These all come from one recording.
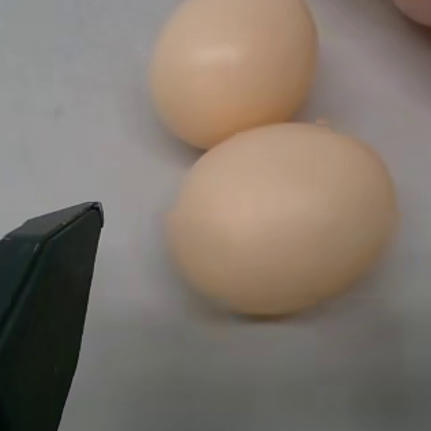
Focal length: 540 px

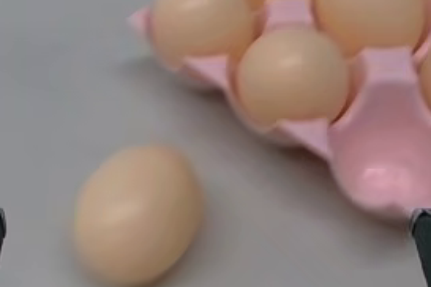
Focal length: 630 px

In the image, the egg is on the left.
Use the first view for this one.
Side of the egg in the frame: right.
